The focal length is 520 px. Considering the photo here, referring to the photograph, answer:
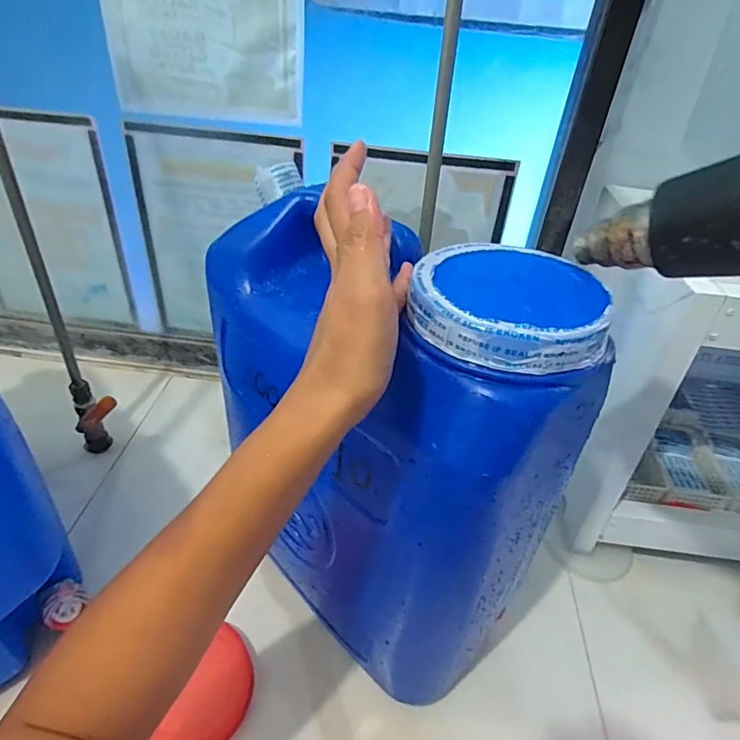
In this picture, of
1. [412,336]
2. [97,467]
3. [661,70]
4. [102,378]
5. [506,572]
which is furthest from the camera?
[102,378]

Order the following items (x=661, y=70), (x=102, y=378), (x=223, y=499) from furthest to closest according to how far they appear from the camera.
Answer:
(x=102, y=378) → (x=661, y=70) → (x=223, y=499)

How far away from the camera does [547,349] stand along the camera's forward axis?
0.877ft

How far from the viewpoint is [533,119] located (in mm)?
717

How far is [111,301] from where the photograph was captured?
32.58 inches

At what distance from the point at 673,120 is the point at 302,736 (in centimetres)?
79.0

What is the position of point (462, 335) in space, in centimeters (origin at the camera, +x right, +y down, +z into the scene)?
(4.9, -1.9, 27.4)

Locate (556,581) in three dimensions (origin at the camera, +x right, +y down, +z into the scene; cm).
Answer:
(22.2, 25.2, 61.3)

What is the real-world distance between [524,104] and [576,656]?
0.693 m

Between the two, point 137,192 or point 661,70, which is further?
point 137,192

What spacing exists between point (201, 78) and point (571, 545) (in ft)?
2.391

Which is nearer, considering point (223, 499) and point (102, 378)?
point (223, 499)

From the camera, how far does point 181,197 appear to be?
727mm

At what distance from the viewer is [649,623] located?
0.584m

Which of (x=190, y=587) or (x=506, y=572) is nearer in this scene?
(x=190, y=587)

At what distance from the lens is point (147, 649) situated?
0.254m

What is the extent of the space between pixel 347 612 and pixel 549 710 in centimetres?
22.5

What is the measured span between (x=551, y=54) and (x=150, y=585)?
0.767 m

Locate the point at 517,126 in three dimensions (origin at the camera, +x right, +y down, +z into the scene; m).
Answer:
(0.207, -0.342, 0.725)

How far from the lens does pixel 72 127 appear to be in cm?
65.6

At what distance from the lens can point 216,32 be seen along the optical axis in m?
0.605

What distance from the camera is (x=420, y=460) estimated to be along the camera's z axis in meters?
0.312

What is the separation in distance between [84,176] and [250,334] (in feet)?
1.550
